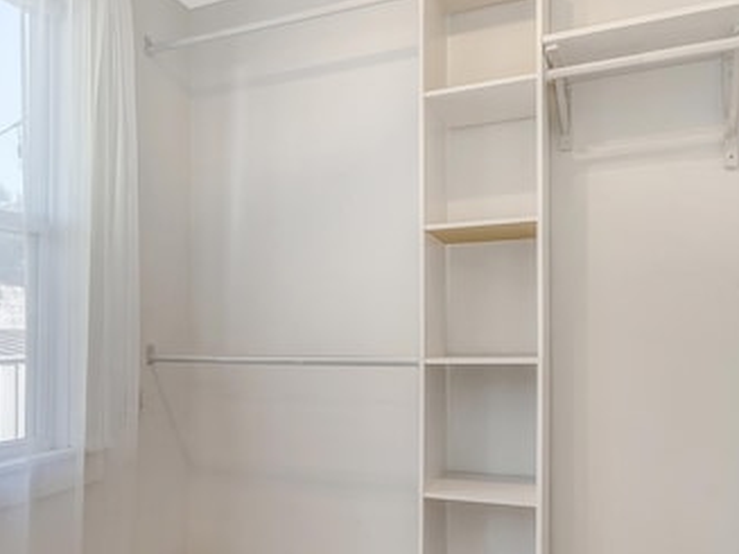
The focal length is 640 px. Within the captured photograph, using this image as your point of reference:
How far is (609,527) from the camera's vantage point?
1.90 meters

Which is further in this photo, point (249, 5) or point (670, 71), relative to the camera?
point (249, 5)

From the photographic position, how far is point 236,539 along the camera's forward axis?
7.39 ft

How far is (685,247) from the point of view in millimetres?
1919

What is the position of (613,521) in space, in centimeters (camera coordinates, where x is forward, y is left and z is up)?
(190, -71, -72)

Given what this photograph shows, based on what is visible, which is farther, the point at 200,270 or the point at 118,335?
the point at 200,270

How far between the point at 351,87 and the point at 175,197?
0.75 meters

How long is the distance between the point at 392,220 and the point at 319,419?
2.39 feet

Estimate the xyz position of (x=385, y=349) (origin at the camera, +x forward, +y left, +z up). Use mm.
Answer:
(2151, -45, -249)

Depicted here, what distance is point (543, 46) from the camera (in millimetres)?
1814

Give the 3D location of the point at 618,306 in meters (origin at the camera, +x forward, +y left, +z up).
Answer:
(1.96, -0.71, -0.10)

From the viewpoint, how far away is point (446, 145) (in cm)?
216

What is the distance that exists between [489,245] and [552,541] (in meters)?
0.92

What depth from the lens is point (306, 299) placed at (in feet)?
7.47

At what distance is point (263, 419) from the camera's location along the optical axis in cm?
227

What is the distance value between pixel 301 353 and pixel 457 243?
0.66 m

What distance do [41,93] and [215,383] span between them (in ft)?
3.73

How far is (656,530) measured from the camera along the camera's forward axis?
186 cm

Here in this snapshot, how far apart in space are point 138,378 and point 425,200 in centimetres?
107

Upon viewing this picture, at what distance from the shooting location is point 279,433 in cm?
225
